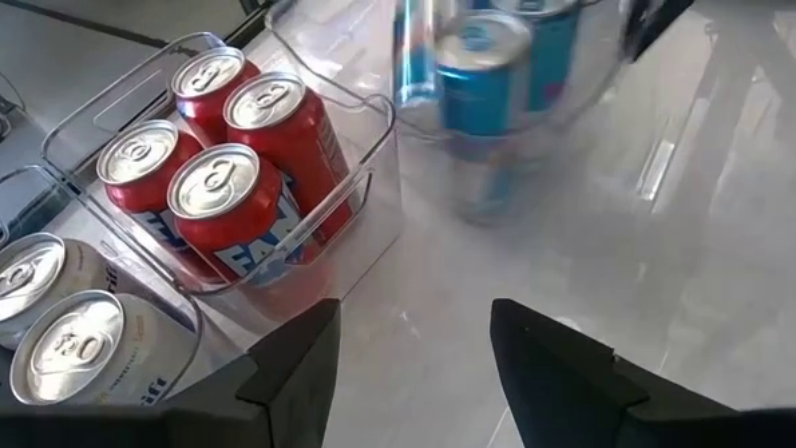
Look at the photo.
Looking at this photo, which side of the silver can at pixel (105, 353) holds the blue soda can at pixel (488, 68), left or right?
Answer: right
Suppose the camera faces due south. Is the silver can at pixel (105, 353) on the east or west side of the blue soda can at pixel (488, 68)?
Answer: east
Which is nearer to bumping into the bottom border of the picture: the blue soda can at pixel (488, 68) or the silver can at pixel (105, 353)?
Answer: the silver can
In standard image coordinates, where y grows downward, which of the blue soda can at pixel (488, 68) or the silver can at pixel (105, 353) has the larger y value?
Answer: the silver can
